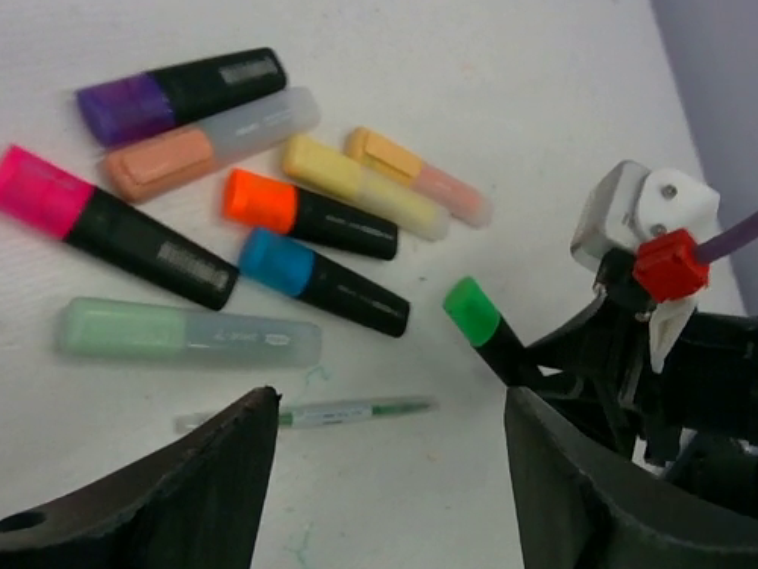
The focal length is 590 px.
I'm curious how wide the blue cap at 275,260 is. Answer: Roughly 0.035 metres
From this photo, how wide is the orange cap at 255,201? Answer: Roughly 0.024 metres
please estimate depth for the orange cap at 255,201 Answer: Roughly 0.290 metres
how long the orange cap at 255,201 in real life Answer: Roughly 0.035 metres
Planning a pinch grasp: is the purple cap at 123,110 narrower than the 0.01 metres finger gap? Reply YES or NO. Answer: NO
